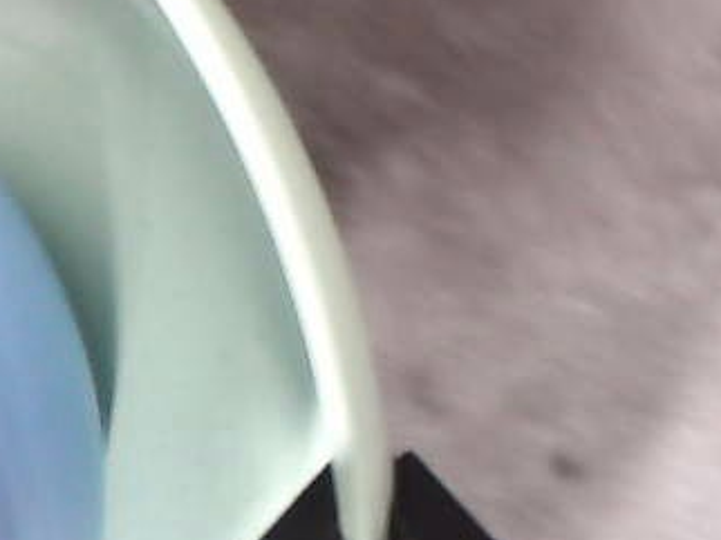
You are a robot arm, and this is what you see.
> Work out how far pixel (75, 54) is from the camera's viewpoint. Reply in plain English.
Maybe 14.2 cm.
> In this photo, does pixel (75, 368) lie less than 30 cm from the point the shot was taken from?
Yes.
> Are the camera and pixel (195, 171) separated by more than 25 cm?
No.
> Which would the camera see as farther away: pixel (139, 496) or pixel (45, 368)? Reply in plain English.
Pixel (139, 496) is farther.
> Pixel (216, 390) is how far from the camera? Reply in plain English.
Looks like 14.0 cm.
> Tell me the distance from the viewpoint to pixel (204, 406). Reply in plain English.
Pixel (204, 406) sits about 14.2 cm away.
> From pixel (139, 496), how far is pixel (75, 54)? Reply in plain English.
That's roughly 6.5 cm.
